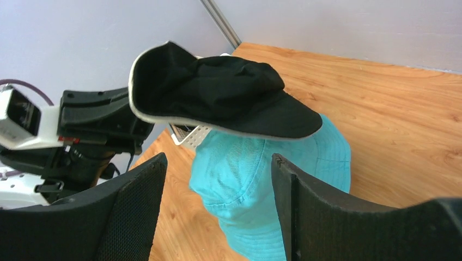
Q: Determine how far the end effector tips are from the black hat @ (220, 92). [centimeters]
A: Approx. 8.7 centimeters.
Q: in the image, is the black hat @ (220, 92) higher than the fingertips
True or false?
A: True.
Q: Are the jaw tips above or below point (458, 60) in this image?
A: Below.
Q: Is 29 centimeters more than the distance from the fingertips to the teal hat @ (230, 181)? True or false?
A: True.
